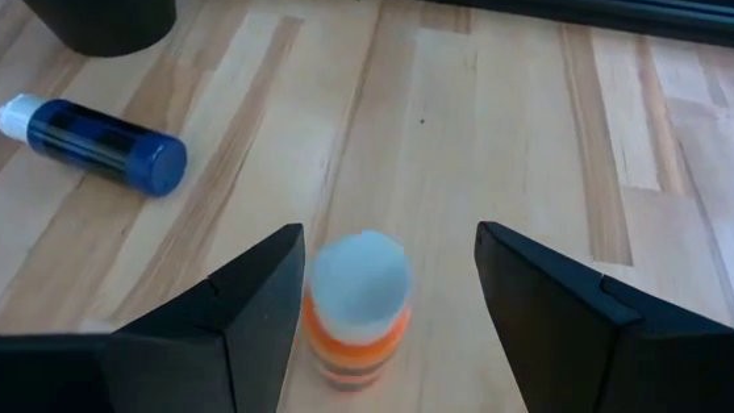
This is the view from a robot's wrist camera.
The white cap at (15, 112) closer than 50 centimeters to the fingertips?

yes

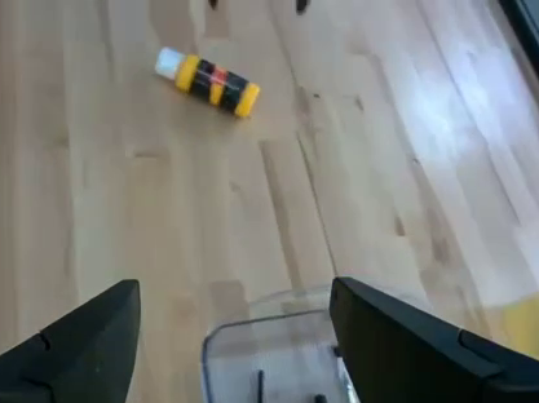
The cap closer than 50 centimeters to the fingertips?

yes

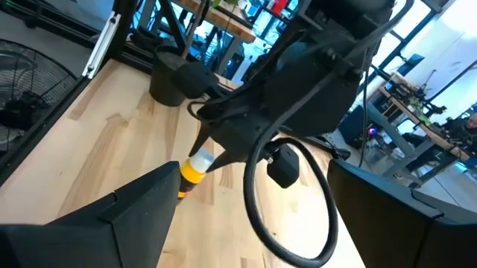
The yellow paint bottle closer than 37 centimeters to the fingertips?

yes

